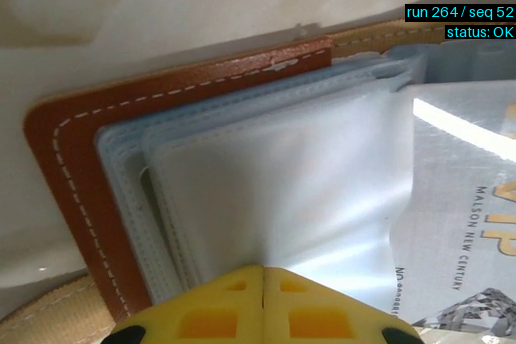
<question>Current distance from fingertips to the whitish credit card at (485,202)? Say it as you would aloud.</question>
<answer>Two inches</answer>
